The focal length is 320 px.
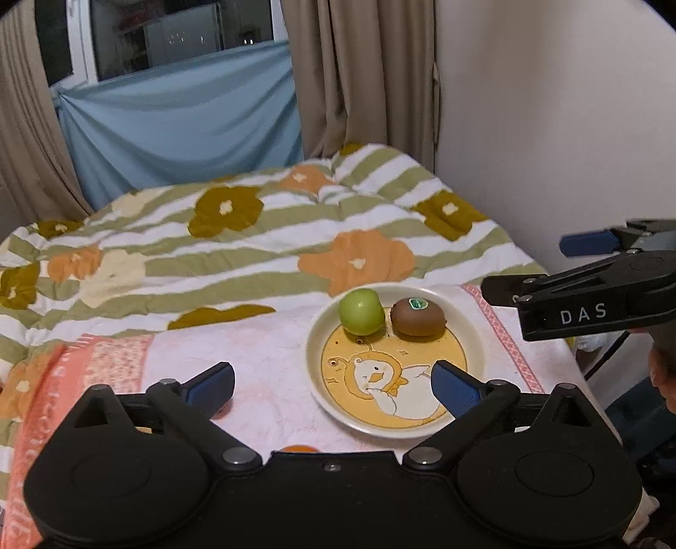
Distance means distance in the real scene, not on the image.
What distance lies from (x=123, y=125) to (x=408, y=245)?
1.365 m

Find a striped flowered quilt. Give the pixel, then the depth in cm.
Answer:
(262, 237), 83.6 cm

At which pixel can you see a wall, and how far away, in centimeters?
(549, 127), 67.8 centimeters

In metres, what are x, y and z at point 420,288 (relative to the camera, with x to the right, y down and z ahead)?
(0.108, -0.008, 0.379)

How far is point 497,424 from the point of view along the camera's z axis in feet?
0.251

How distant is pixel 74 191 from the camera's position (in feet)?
3.461

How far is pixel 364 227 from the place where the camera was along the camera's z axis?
2.767 ft

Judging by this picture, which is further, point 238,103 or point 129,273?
point 238,103

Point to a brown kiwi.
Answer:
[417, 317]

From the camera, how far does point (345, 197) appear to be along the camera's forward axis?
3.005 feet

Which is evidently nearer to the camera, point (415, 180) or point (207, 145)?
point (415, 180)

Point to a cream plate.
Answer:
[313, 338]

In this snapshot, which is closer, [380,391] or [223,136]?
[380,391]

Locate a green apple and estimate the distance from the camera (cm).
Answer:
(361,311), 34.0 cm

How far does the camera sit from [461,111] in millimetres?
1060

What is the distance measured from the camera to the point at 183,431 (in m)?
0.069

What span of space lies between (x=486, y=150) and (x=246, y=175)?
3.208 ft

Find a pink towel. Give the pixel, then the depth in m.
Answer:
(262,351), 0.362 m

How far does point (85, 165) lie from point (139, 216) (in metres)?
0.612

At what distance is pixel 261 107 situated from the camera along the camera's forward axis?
123.4 centimetres

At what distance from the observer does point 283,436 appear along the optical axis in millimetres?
283

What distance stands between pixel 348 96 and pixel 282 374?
108.3 cm

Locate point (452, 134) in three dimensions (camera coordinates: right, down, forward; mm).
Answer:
(525, -702, 1178)
